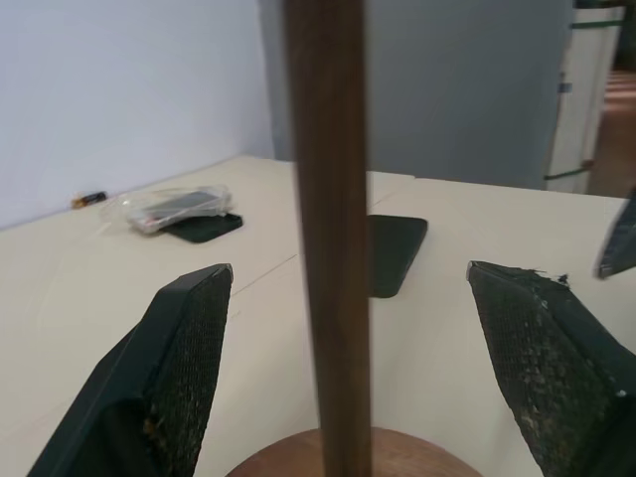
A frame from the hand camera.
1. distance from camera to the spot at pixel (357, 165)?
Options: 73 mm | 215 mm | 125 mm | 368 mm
73 mm
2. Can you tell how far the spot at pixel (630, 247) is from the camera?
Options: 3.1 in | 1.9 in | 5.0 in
5.0 in
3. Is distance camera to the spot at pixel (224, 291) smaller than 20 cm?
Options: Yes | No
Yes
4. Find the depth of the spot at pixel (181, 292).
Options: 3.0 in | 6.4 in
3.0 in
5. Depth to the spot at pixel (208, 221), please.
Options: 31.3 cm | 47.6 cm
47.6 cm
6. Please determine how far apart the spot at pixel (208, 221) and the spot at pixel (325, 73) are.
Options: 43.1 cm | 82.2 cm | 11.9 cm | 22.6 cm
43.1 cm
